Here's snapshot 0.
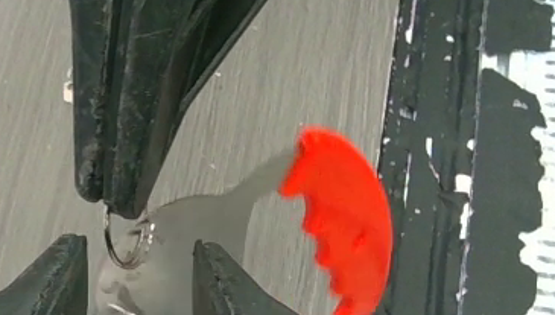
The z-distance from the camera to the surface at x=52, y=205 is 484 millimetres.
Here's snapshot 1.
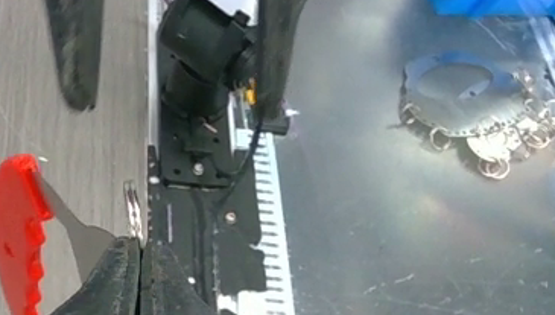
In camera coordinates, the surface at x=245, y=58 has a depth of 552 millimetres.
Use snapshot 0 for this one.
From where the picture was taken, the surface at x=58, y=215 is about 481 millimetres away.
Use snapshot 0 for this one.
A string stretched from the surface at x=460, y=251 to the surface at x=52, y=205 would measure 291 millimetres.
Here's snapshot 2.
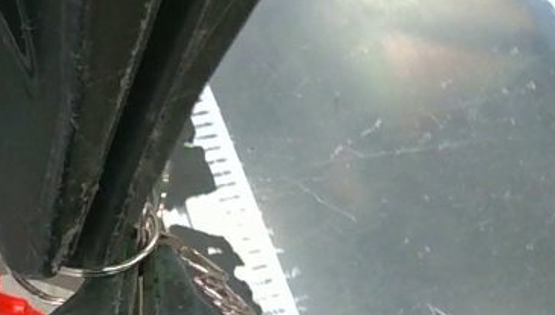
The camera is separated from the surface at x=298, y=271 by 466 millimetres.
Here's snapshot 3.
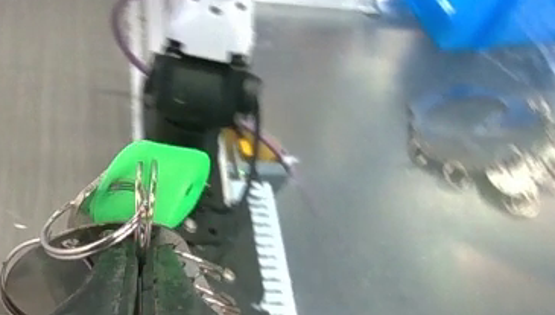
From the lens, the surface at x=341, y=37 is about 805 millimetres away.
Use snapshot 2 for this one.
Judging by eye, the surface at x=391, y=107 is 557 millimetres from the camera.
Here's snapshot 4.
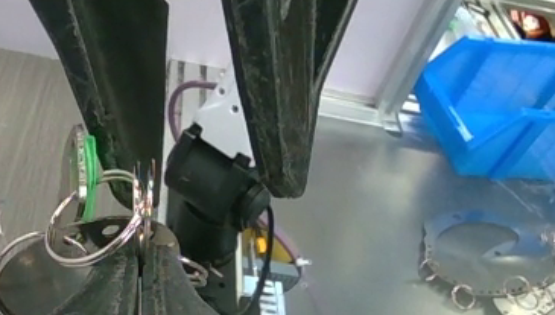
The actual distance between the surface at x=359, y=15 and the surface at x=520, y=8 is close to 584 millimetres.
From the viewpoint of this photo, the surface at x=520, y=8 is 1307 millimetres away.
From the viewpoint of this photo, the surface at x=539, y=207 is 870 millimetres away.
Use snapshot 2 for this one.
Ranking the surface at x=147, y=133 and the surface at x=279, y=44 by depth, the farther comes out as the surface at x=279, y=44.
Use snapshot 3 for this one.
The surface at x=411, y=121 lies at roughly 735 millimetres from the camera.
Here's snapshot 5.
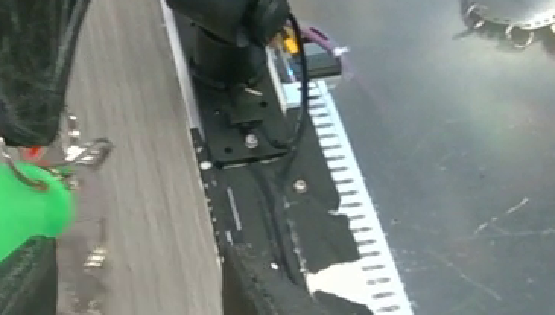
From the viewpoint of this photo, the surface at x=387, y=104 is 602 millimetres away.
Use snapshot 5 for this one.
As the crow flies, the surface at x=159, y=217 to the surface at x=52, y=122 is 387 millimetres.
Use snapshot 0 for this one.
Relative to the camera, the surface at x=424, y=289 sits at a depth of 449 millimetres.
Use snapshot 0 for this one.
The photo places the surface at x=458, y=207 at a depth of 470 millimetres.
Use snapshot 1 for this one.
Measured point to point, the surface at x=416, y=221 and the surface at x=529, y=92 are 269 millimetres apart.
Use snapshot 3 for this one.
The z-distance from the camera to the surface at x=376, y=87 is 760 millimetres.
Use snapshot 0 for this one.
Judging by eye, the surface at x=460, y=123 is 494 millimetres from the camera.
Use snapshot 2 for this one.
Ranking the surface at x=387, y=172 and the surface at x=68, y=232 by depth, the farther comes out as the surface at x=387, y=172.
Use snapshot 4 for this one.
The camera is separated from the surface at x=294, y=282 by 655 millimetres.
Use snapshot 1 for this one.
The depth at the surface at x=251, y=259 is 590 millimetres.
